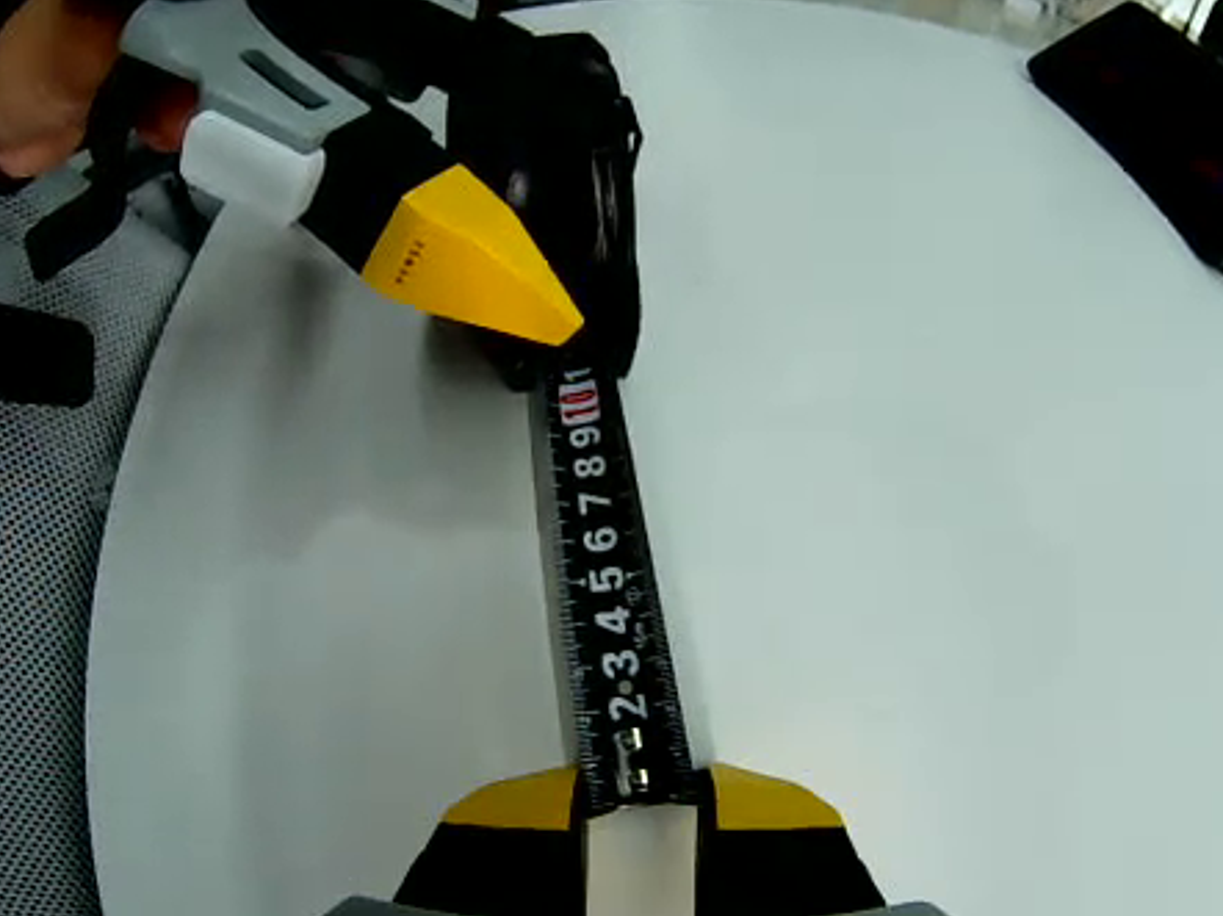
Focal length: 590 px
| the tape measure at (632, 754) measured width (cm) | 2.2 |
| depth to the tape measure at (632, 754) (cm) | 10.9 |
